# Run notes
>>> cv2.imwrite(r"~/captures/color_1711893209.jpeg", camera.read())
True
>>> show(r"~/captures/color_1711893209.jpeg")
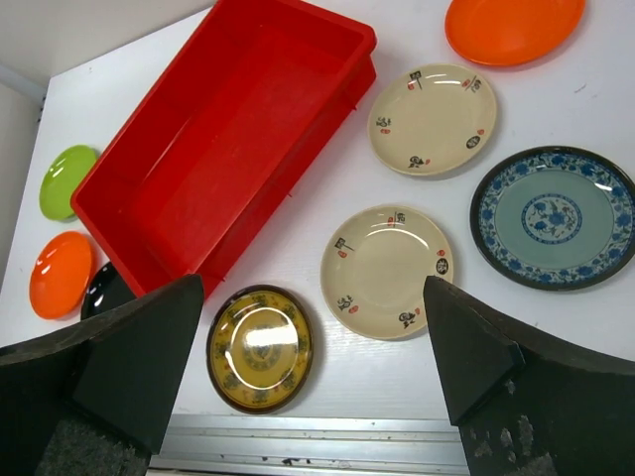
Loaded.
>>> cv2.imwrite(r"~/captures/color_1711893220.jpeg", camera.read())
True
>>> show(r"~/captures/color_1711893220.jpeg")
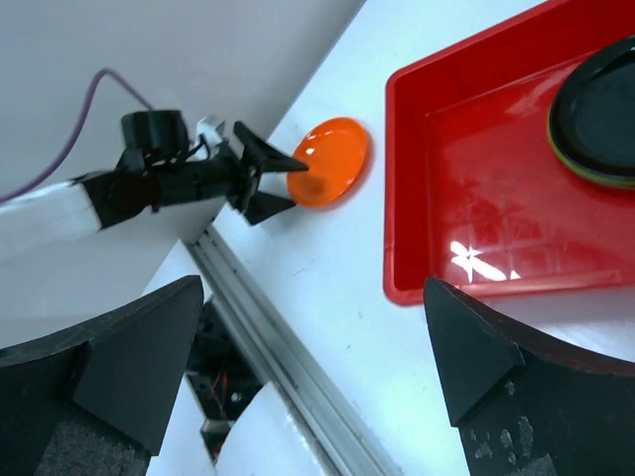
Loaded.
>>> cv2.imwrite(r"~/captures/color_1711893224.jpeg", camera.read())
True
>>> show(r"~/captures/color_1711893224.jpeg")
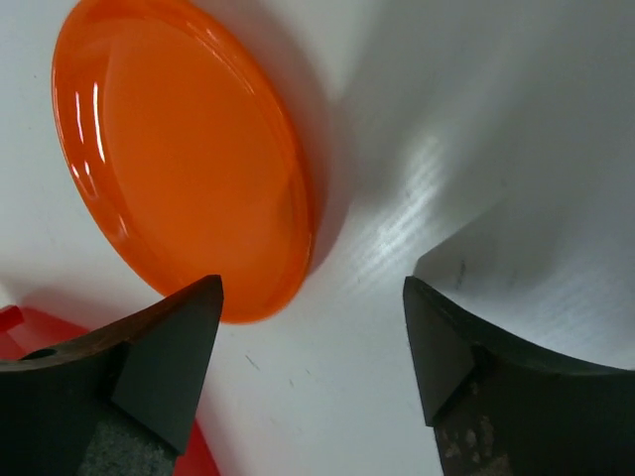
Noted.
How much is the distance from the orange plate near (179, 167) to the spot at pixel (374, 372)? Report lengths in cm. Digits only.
13.6
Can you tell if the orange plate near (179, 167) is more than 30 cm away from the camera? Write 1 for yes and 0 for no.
0
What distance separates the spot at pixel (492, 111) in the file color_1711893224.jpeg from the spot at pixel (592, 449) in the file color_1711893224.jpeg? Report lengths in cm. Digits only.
9.2
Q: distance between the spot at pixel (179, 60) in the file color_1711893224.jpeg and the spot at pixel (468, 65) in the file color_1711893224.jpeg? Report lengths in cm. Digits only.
11.4
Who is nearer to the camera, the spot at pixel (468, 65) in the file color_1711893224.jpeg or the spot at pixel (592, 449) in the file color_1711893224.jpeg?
spot at pixel (592, 449) in the file color_1711893224.jpeg
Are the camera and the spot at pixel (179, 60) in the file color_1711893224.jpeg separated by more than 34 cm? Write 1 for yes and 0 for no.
0
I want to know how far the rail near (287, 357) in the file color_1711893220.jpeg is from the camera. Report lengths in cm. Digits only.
52.5
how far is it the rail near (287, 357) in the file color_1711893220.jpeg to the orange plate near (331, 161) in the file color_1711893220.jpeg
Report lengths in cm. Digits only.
29.4
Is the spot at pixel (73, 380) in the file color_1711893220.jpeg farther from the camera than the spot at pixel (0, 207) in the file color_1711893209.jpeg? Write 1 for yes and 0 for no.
0
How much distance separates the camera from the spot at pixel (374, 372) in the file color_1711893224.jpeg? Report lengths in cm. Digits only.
18.7
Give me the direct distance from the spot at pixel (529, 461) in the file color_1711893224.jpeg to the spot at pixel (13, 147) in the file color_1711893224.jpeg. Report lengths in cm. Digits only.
34.1
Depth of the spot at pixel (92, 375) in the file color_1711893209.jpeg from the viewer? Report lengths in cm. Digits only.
8.1
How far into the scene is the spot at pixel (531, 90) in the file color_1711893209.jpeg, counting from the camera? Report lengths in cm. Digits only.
44.3
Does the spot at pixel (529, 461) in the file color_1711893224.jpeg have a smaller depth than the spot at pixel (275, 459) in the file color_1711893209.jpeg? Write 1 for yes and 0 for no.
1
